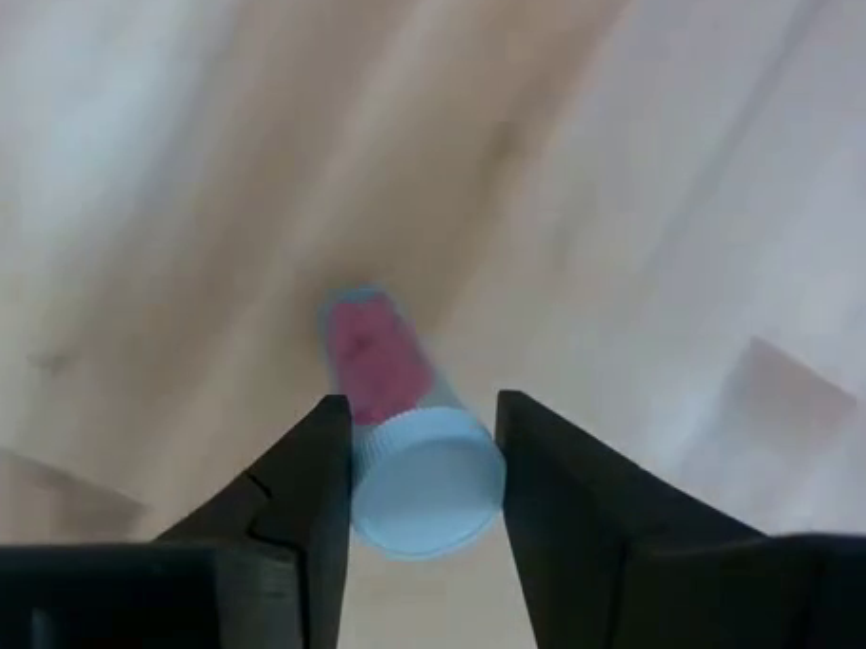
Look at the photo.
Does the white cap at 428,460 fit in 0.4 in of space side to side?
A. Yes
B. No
B.
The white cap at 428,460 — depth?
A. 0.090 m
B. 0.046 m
A.
